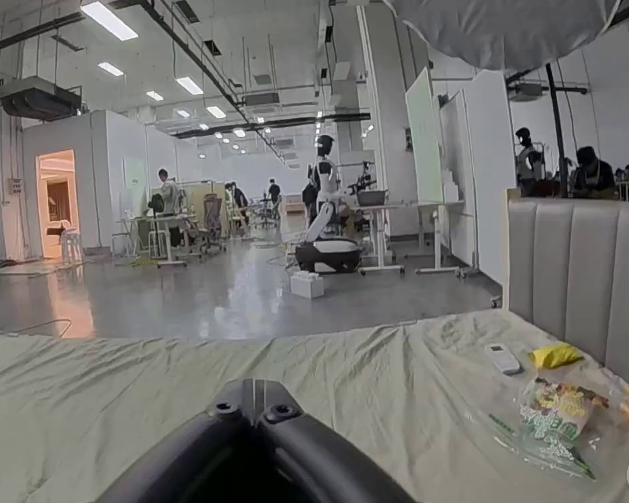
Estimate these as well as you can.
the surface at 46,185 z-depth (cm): 652
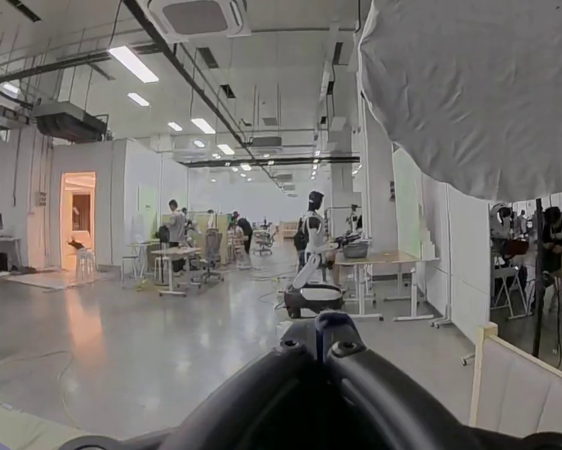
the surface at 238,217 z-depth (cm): 731
